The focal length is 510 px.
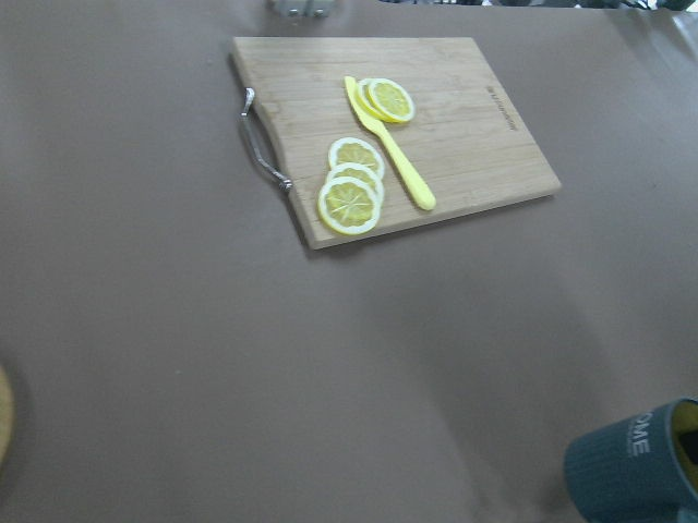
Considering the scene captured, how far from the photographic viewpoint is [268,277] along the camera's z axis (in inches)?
16.74

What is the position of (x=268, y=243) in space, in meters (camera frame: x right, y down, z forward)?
(-0.070, -0.018, 0.440)

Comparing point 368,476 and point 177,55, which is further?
point 177,55

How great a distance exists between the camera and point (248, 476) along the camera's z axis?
34.9cm

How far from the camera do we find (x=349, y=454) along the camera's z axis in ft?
1.248

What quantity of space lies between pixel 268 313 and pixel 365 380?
3.79 inches

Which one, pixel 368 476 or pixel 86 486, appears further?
pixel 368 476

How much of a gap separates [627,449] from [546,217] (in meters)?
0.302

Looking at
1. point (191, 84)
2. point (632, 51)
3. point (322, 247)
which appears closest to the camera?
point (322, 247)

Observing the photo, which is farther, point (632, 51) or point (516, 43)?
point (632, 51)

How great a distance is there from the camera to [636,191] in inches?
26.72

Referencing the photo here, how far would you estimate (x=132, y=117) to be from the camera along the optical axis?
451 mm

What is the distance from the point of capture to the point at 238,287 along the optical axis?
0.411 metres

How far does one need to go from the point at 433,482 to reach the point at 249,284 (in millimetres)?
213

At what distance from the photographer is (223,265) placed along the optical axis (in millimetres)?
416

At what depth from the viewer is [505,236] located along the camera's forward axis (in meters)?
0.549

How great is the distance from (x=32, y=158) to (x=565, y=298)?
20.25 inches

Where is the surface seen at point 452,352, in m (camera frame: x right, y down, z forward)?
(0.092, 0.079, 0.456)

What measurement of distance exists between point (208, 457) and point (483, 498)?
0.217 m

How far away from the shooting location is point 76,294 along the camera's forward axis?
14.33 inches

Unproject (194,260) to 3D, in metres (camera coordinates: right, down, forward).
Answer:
(-0.125, -0.003, 0.409)

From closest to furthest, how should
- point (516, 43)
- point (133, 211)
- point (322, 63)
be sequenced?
1. point (133, 211)
2. point (322, 63)
3. point (516, 43)

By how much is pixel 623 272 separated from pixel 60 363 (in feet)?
1.887
